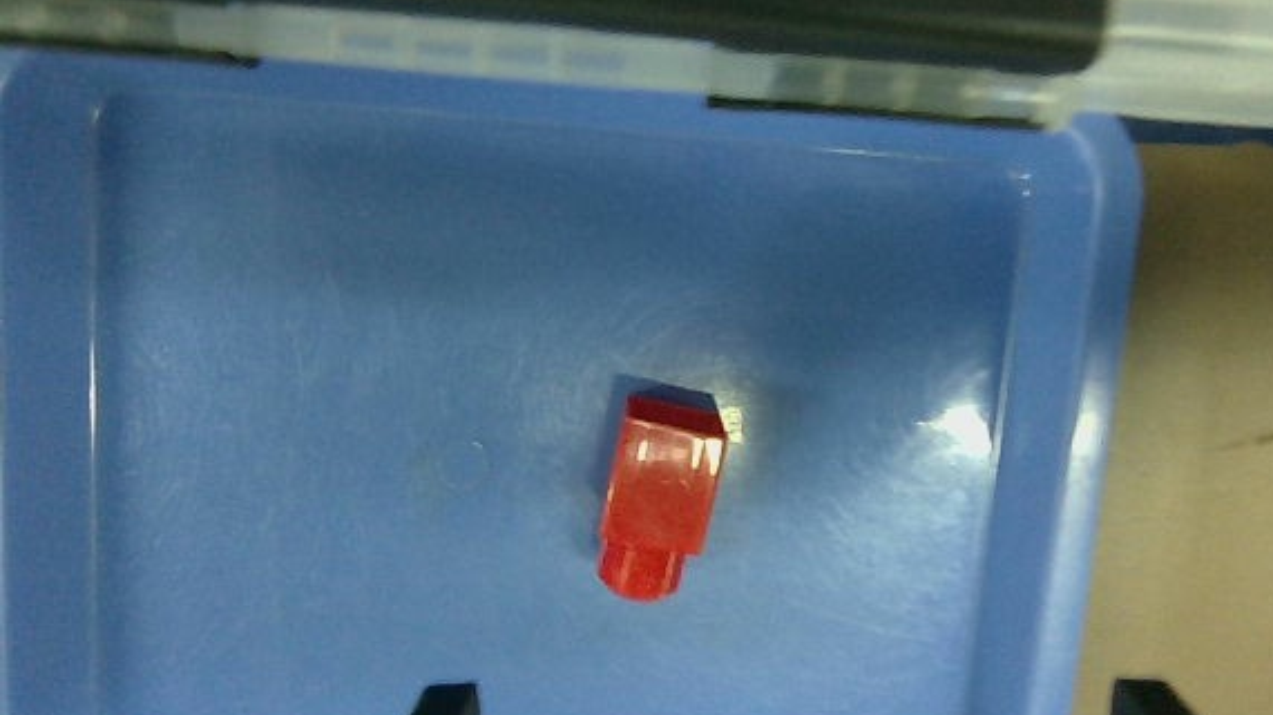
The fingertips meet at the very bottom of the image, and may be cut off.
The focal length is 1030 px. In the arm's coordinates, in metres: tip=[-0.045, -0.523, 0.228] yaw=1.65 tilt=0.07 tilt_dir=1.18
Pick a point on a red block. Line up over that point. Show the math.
Red block: at (673, 443)
Where the gripper would land: (725, 432)
Error right in the picture ≈ -0.016 m
Error up in the picture ≈ -0.003 m
Picture right, in the arm's axes = (cos(yaw), sin(yaw)) = (cos(1.65), sin(1.65)) = (-0.079, 0.997)
Picture up, in the arm's axes = (-sin(yaw), cos(yaw)) = (-0.997, -0.079)
Move = error right * picture right + error up * picture up = -0.016 * (-0.079, 0.997) + (-0.003) * (-0.997, -0.079) = (0.004, -0.016) m
Goal = tip + move = (-0.045, -0.523) + (0.004, -0.016) = (-0.041, -0.539) m
Length of the move = sqrt(0.004^2 + (-0.016)^2) = 0.016 m
Lined up before the move (within 0.02 m)? 0.016 < 0.02, so yes
